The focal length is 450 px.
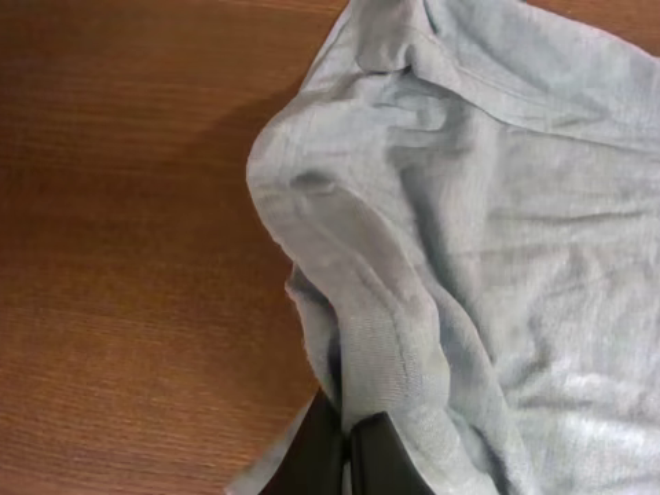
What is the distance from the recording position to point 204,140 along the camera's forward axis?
0.761ft

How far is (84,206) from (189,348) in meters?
0.089

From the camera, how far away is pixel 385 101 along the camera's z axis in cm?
21.5

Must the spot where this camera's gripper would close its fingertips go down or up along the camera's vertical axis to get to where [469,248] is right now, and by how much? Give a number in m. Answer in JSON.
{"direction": "up", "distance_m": 0.034}

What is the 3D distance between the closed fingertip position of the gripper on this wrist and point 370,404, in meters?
0.016

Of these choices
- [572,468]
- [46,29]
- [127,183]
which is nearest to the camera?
[572,468]

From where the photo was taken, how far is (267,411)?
19.5cm

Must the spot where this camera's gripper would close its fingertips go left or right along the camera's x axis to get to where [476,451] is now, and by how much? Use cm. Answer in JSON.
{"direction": "right", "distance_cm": 5.6}

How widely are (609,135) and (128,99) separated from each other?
248 millimetres

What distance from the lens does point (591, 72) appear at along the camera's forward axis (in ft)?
0.683

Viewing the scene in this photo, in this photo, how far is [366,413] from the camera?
77 millimetres

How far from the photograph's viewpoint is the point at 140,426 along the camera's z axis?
196mm

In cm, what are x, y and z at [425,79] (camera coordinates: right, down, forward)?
(4.6, -8.1, 21.2)

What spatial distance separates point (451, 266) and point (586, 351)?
7.0cm

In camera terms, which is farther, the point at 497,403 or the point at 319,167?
the point at 319,167

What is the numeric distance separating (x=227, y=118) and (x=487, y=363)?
0.174 meters

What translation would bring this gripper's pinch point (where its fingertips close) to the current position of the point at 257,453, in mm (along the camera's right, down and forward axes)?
(-34, 54, 96)

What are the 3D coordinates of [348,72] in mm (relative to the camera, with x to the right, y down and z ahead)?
(10, -87, 222)

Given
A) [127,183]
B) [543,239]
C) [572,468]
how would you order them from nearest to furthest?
[572,468] → [543,239] → [127,183]

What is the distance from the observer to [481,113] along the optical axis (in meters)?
0.215

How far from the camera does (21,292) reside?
215 millimetres

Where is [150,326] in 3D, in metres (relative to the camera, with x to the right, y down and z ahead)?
(-0.081, 0.036, 0.207)

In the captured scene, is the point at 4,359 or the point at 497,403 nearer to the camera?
the point at 497,403

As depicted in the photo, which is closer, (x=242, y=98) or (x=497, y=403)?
(x=497, y=403)

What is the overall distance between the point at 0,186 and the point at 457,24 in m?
0.240

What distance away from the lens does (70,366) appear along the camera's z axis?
20.4 cm

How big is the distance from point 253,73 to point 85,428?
0.621ft
